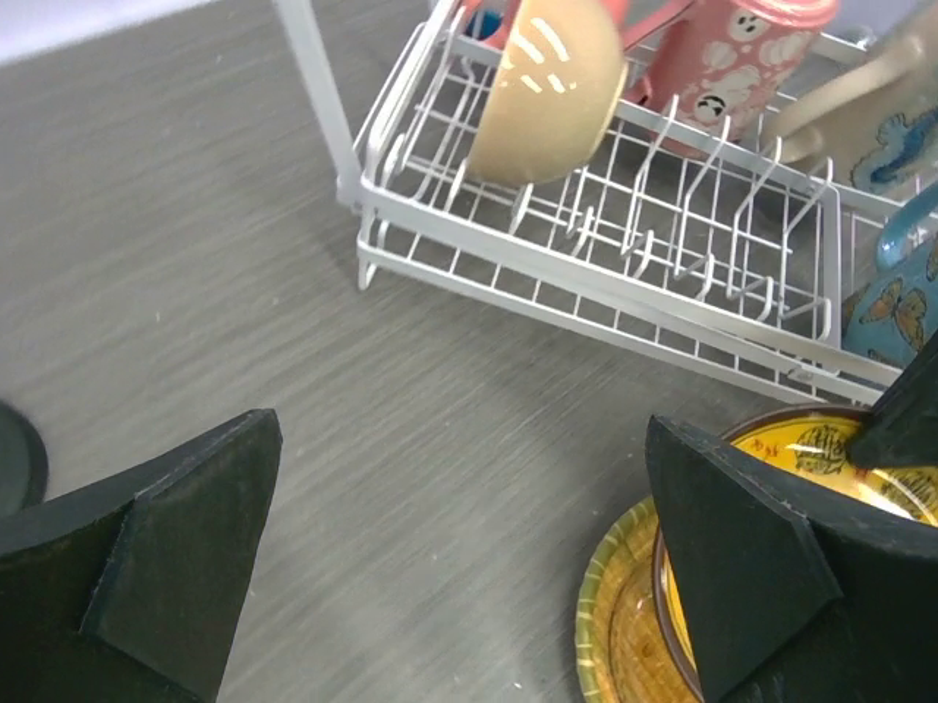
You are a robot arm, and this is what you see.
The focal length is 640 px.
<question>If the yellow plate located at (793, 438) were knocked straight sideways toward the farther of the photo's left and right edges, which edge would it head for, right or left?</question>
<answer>left</answer>
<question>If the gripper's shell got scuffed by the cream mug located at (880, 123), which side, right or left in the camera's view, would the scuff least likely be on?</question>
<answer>left</answer>
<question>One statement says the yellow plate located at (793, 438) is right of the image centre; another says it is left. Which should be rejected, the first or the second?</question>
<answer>the second</answer>
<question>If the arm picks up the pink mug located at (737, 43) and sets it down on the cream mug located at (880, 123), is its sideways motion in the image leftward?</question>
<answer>no</answer>
